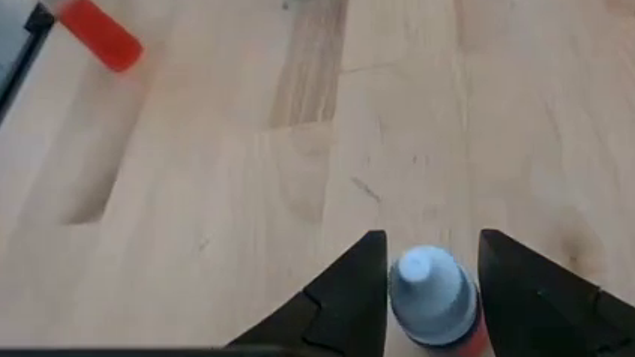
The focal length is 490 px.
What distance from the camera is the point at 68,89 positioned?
0.834 feet

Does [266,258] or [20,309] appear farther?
[20,309]

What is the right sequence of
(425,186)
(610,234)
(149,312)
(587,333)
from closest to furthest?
(587,333) < (610,234) < (425,186) < (149,312)

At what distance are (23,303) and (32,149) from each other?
80mm

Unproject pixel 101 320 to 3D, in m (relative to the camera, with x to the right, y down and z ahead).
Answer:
(-0.070, 0.047, 0.172)

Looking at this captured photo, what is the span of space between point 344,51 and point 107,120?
112mm

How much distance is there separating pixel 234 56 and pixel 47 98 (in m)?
0.107

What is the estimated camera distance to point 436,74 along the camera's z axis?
0.165 metres

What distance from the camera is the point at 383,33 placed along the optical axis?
0.185 meters

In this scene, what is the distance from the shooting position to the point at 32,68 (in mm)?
279

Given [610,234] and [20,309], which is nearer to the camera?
[610,234]

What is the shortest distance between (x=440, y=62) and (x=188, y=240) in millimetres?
107

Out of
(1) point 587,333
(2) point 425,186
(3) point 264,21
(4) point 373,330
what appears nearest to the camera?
(1) point 587,333

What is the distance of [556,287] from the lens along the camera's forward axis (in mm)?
72

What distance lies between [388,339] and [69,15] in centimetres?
19.1

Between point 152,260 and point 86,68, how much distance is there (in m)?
0.130

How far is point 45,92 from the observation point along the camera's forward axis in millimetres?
261

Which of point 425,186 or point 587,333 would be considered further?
point 425,186

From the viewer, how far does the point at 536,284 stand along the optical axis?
0.073 metres

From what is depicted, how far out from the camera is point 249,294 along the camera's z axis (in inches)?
6.03

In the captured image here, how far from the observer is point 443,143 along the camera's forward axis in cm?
15.0

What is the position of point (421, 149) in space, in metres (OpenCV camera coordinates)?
(0.033, -0.009, 0.153)

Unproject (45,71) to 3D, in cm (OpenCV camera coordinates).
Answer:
(-14.0, -5.6, 27.1)
